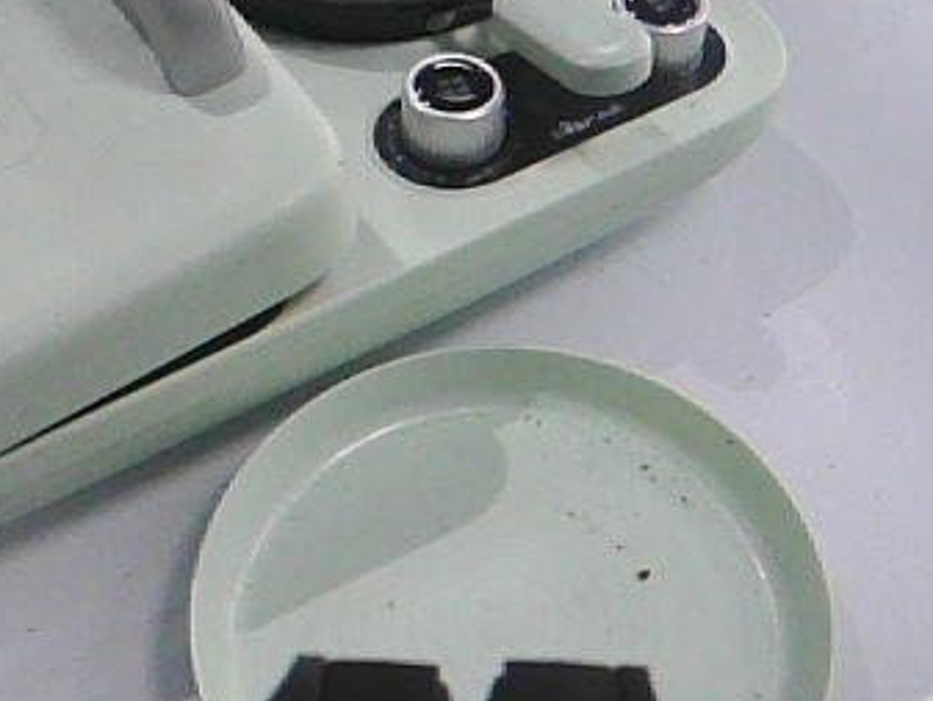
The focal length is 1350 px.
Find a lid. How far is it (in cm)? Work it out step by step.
Pixel: (466, 513)
Endpoints: (217, 515), (828, 621)
Span in the image = √((828 − 217)² + (621 − 515)²) = 620 px
True span ≈ 18.3 cm
Distance = focal length × true span / span in the image = 1350 × 18.3 / 620 = 39.8 cm
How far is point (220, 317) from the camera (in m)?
0.38
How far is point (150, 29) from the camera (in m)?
0.37
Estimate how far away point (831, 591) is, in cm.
39.7
